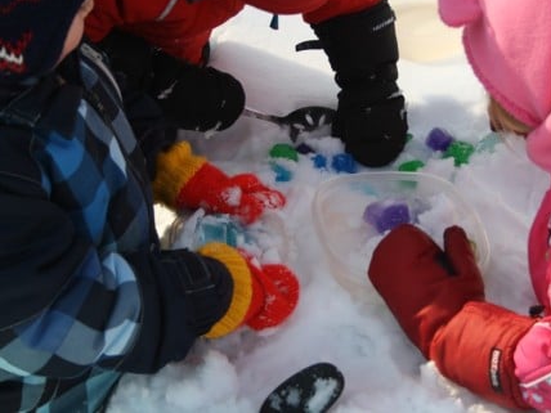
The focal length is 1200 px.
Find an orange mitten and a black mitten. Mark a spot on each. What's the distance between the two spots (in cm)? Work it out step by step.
Orange mitten: at (210, 187), depth ≈ 134.1 cm
Black mitten: at (366, 84), depth ≈ 145.1 cm
Gap across the image ≈ 21.4 cm
Depth gap = 145.1 - 134.1 = 11.0 cm
Total distance = sqrt(gap across the image^2 + depth gap^2) = sqrt(21.4^2 + 11.0^2) = 24.1 cm
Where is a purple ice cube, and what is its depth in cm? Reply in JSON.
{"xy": [386, 215], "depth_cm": 136.0}
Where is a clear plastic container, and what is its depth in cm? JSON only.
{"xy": [364, 234], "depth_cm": 137.0}
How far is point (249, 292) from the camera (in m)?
1.208
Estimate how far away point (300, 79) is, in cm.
159.1
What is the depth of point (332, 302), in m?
1.281
